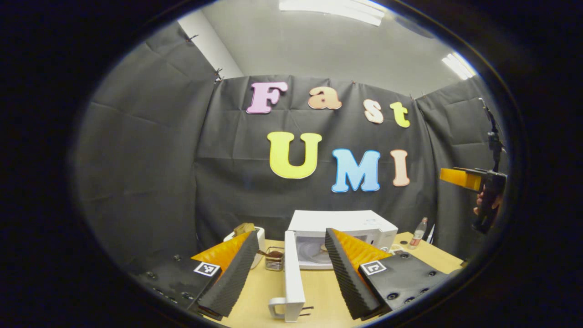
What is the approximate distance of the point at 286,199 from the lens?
87.0 cm

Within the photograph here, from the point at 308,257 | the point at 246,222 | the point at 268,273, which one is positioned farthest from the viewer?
the point at 246,222

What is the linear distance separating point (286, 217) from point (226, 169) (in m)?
0.508

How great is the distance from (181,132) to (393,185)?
1541 millimetres

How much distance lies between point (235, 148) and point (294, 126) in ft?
1.429

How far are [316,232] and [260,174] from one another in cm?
54.9

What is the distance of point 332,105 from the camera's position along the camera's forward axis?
1024mm

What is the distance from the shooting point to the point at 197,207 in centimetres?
81.6

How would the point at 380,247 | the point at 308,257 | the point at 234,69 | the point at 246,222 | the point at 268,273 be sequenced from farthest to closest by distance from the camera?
the point at 234,69 > the point at 246,222 > the point at 308,257 > the point at 268,273 > the point at 380,247

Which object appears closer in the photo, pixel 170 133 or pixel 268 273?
pixel 268 273

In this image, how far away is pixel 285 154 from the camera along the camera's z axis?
3.031 ft

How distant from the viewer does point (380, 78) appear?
190.9 centimetres

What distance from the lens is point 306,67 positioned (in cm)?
214.9

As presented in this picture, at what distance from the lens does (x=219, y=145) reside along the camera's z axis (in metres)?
0.897

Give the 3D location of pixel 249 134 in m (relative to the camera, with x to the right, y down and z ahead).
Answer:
(-0.289, -0.244, 0.937)

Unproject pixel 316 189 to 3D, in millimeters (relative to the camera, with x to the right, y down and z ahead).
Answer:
(157, 168, 898)

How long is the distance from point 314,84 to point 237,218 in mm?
1324

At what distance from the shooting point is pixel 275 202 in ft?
2.826

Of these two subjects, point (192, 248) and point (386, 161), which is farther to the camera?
point (386, 161)

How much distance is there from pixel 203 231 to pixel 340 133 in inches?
50.21

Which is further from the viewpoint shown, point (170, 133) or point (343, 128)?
point (343, 128)

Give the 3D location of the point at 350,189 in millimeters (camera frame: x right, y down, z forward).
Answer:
(396, 178, 907)

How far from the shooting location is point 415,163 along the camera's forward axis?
36.32 inches
